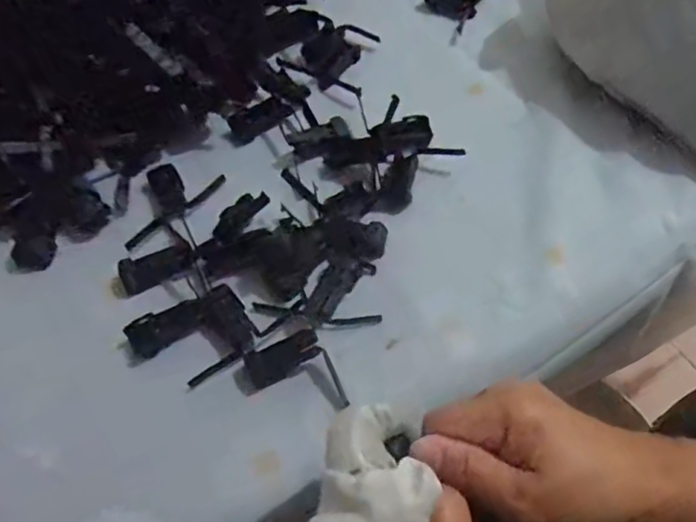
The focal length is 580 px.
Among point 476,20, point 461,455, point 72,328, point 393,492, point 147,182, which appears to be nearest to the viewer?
point 393,492

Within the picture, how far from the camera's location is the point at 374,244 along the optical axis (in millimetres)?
394

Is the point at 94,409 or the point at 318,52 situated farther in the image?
the point at 318,52

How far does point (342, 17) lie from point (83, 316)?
32.6 centimetres

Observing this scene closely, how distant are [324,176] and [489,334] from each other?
167 millimetres

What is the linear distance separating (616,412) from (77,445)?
17.45 inches

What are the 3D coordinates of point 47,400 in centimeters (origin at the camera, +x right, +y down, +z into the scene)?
(-17.3, 8.4, 37.6)

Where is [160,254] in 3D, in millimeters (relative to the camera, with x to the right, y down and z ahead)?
(-121, -3, 417)

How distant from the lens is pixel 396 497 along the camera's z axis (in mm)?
214

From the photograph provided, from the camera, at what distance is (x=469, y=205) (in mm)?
400

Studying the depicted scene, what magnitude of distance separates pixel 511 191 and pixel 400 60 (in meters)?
0.163

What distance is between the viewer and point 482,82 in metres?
0.465

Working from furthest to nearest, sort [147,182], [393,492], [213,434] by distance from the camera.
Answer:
[147,182]
[213,434]
[393,492]

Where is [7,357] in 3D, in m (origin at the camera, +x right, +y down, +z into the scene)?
(-0.206, 0.061, 0.401)

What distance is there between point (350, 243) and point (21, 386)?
0.705ft

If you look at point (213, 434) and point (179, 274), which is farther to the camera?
point (179, 274)

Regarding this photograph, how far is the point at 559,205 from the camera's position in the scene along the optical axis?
38.7 cm

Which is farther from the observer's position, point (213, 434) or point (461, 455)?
point (213, 434)

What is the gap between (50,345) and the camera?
40.0cm

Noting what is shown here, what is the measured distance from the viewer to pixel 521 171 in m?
0.407

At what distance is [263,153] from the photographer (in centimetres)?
46.4

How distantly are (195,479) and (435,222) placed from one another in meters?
0.215

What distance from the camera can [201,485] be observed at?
33.0 centimetres
